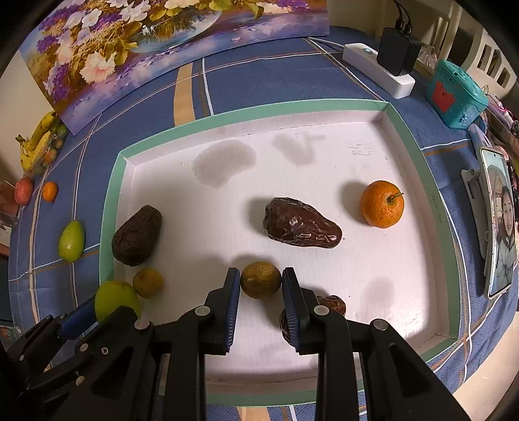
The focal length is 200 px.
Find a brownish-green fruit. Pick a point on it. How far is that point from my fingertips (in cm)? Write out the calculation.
Where the fingertips would meet: pixel (260, 277), depth: about 12.9 cm
Brownish-green fruit: pixel (260, 279), depth: about 11.7 cm
Forward = object depth - fingertip depth = 11.7 - 12.9 = -1.2 cm
Right of the fingertips: about 0.0 cm
Down from the fingertips: about -0.2 cm
Straight-line distance = sqrt(forward^2 + right^2 + down^2) = sqrt((-1.2)^2 + 0.0^2 + (-0.2)^2) = 1.2 cm
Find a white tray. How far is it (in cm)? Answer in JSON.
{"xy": [211, 181], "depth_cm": 17.0}
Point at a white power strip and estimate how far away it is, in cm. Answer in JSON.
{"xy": [386, 82], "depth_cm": 17.6}
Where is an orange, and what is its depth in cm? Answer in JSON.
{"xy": [381, 199], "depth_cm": 11.8}
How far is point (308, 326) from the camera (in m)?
0.073
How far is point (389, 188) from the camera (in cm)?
11.8
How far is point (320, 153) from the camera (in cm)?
16.4
